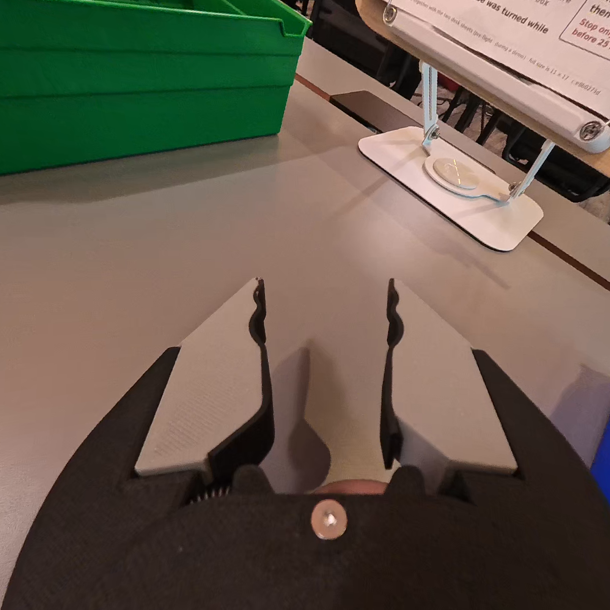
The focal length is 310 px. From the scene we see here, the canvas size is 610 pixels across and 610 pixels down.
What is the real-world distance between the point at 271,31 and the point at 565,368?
37.1cm

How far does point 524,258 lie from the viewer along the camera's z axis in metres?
0.315

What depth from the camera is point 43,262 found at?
0.199m

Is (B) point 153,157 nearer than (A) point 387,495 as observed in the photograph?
No

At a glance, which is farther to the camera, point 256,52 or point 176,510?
point 256,52

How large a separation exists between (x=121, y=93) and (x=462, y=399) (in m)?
0.293

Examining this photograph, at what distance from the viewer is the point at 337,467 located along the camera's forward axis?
0.160m

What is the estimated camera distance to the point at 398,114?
480mm

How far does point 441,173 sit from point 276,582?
1.366ft

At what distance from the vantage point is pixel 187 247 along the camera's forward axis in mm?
229

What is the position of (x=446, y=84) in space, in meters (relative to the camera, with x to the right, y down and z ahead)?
(1.541, -2.373, 3.221)

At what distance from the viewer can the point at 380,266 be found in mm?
260

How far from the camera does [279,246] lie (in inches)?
9.81

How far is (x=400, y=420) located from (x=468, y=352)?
35 millimetres

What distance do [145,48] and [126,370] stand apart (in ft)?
0.712

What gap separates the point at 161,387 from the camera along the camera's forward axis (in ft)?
0.265

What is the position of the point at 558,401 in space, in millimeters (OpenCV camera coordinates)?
(190, 72, 212)

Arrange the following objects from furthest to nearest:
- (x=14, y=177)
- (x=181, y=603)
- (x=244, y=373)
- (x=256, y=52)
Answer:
(x=256, y=52) → (x=14, y=177) → (x=244, y=373) → (x=181, y=603)

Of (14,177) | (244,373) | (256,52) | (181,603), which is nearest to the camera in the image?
(181,603)

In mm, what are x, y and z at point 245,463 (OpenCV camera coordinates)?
(-13, 37, 71)

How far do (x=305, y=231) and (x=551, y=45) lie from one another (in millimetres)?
220

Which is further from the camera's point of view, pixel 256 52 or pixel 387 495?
pixel 256 52

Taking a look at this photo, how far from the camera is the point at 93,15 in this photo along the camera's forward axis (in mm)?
194
